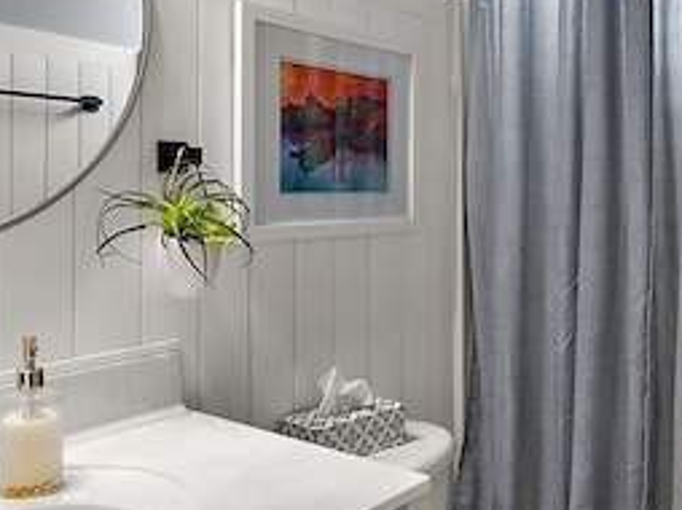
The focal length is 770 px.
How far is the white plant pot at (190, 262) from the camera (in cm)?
123.6
